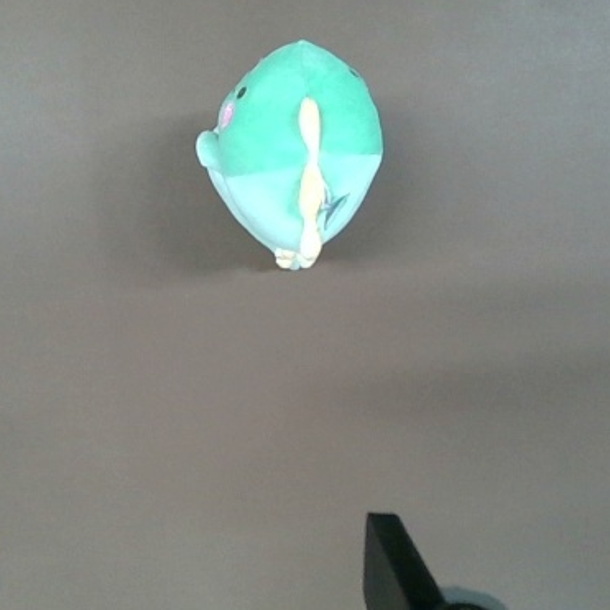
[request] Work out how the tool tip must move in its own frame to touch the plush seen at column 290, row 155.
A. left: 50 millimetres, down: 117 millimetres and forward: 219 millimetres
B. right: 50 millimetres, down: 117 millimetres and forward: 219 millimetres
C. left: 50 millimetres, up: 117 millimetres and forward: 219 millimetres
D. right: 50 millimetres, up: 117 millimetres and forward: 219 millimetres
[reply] D. right: 50 millimetres, up: 117 millimetres and forward: 219 millimetres
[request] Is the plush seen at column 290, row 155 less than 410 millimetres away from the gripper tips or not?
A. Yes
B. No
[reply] A. Yes
